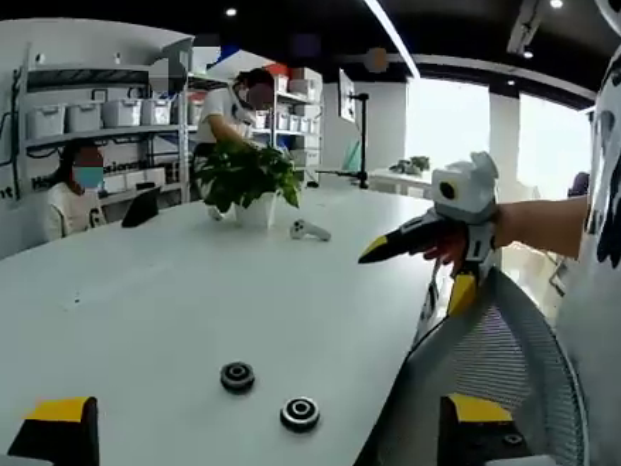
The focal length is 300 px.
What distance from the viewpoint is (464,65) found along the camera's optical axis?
3.86m

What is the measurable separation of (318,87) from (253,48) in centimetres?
134.3

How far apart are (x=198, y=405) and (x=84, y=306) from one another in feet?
1.25

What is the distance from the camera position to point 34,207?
36.84 inches

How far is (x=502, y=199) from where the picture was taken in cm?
443.7

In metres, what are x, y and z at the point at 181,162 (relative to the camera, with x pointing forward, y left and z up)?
(2.498, 1.145, 0.666)

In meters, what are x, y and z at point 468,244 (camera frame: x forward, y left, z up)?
(0.313, -0.183, -0.009)

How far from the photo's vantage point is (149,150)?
2.64 metres

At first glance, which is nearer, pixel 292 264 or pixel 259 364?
pixel 259 364

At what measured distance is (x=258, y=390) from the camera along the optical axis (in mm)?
330

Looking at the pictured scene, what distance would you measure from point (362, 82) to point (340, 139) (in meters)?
1.23

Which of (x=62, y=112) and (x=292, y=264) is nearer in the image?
(x=292, y=264)

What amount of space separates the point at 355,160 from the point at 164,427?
7.021 ft

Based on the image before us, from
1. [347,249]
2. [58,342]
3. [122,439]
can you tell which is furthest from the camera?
[347,249]

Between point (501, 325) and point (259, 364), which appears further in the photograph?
point (259, 364)

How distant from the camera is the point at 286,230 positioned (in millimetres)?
1011

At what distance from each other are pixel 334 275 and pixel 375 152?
495.7 centimetres

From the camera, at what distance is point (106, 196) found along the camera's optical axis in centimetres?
192.5

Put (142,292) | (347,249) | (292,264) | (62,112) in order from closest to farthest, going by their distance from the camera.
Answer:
(142,292), (292,264), (347,249), (62,112)

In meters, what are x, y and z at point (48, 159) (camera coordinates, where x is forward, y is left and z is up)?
(1.729, 2.116, 0.698)

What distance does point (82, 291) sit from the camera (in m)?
0.53

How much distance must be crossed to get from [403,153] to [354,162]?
3246mm

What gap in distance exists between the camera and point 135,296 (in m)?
0.53
